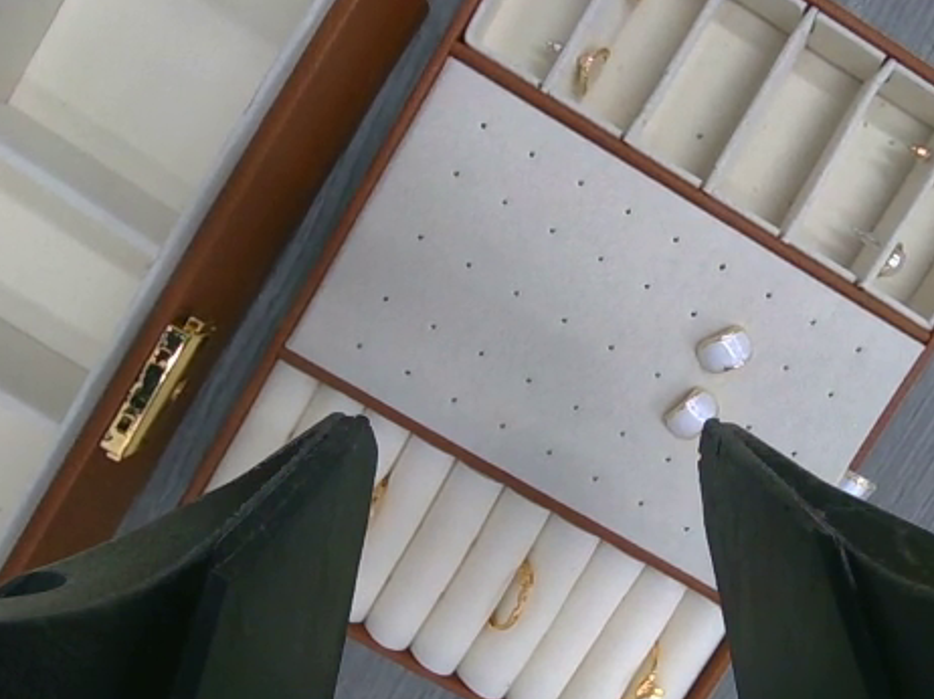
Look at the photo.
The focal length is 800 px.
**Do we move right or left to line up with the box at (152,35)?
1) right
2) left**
2

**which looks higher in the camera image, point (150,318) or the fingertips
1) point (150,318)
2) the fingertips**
1

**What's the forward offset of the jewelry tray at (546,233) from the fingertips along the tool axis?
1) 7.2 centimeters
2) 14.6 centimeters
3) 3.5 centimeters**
1

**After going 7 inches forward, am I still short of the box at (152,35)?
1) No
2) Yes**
1

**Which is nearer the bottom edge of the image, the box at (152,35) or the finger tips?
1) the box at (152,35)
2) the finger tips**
2

